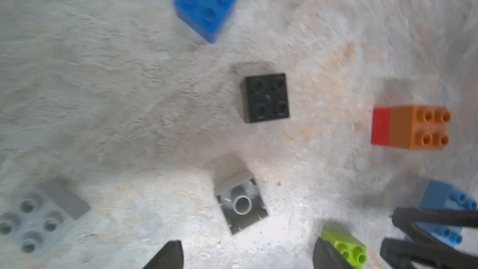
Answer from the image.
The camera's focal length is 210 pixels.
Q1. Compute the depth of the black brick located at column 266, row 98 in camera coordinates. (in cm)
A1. About 14.5 cm

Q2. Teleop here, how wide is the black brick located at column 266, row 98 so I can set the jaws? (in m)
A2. About 0.031 m

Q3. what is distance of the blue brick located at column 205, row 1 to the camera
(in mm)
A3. About 135 mm

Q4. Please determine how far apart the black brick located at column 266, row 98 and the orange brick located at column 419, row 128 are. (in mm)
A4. About 114 mm

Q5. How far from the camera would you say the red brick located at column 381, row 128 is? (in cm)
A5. About 17.3 cm

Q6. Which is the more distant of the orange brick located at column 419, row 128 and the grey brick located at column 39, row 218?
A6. The orange brick

